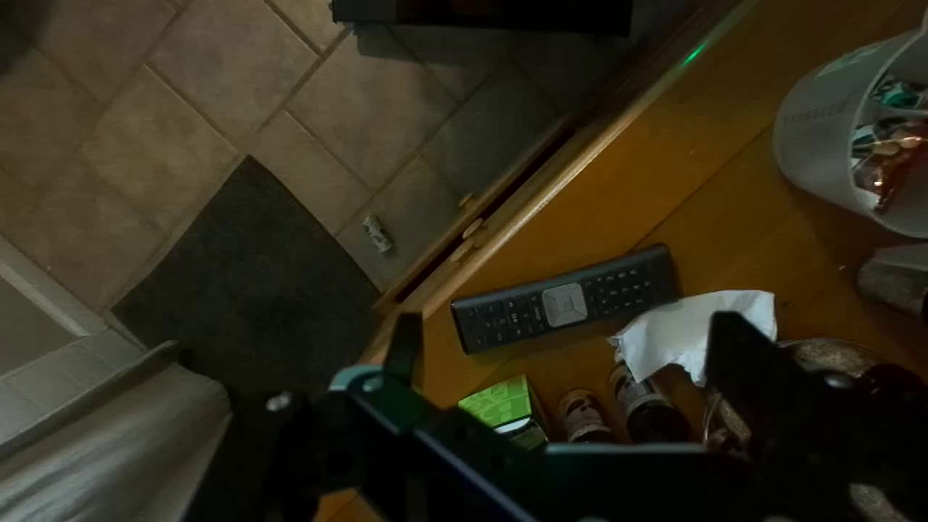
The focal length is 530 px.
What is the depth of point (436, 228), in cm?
132.3
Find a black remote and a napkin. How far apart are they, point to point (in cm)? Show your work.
Black remote: pixel (565, 300), depth ≈ 45.1 cm
Napkin: pixel (667, 334), depth ≈ 46.4 cm
Difference in the image plane ≈ 9.6 cm
Depth difference = 46.4 - 45.1 = 1.3 cm
Distance = √(difference in the image plane² + depth difference²) = √(9.6² + 1.3²) = 9.7 cm
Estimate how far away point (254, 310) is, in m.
1.392
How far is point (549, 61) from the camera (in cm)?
117.1
